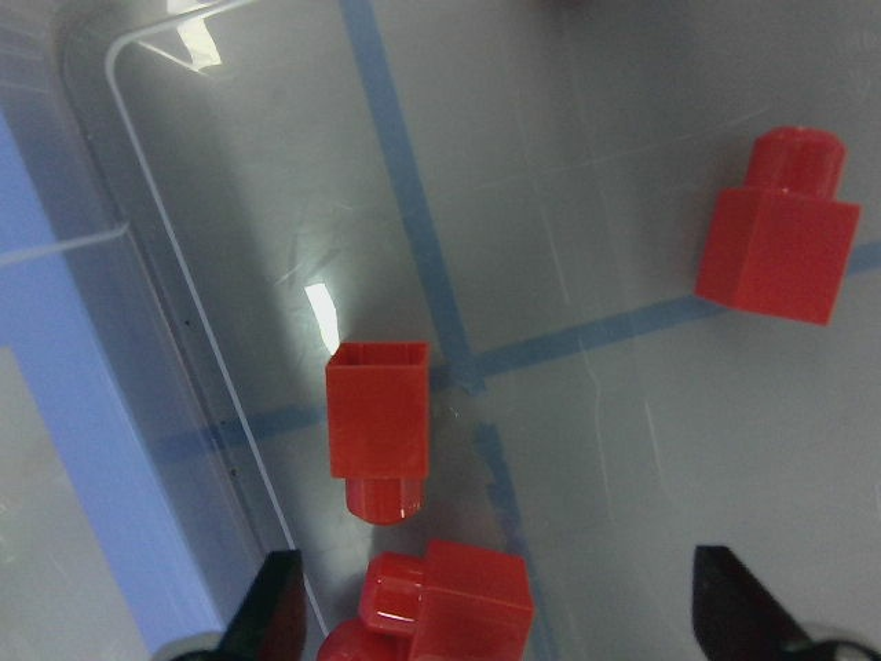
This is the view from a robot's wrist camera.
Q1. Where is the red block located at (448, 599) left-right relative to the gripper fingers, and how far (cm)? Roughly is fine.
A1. The arm's lateral step to align the jaws with the red block located at (448, 599) is 1 cm to the left.

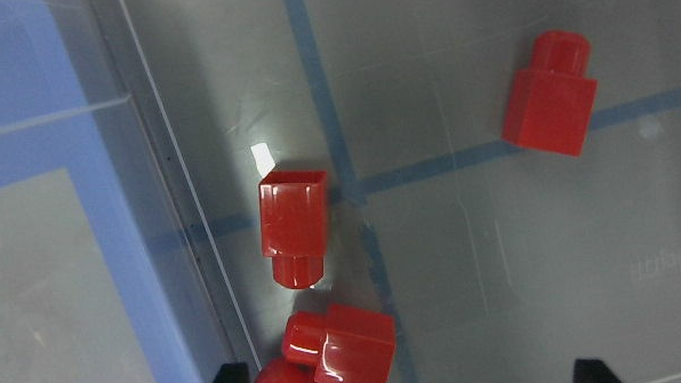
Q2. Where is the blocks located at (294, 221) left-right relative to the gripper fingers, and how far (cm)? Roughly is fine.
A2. The arm's lateral step to align the jaws with the blocks located at (294, 221) is 5 cm to the left.

